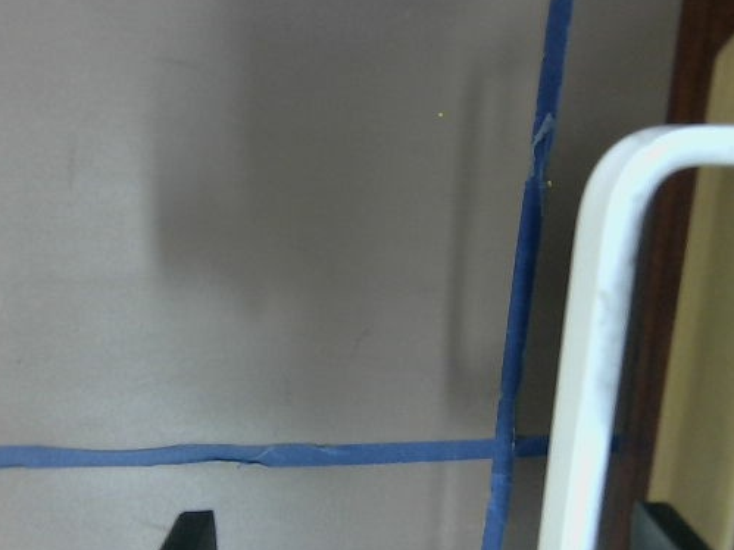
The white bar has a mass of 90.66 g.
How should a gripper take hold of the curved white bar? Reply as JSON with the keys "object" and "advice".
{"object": "curved white bar", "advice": "Close the jaws around the straight part of the bar, one on each side, and avoid scraping the surface behind it."}

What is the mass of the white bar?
90.66 g

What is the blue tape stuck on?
The blue tape is stuck on the flat grey surface.

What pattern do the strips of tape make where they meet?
The strips cross each other, one running roughly up and down and the other from side to side.

Is the white handle at [599, 363] located on the left relative to the gripper in this image? (Y/N)
N

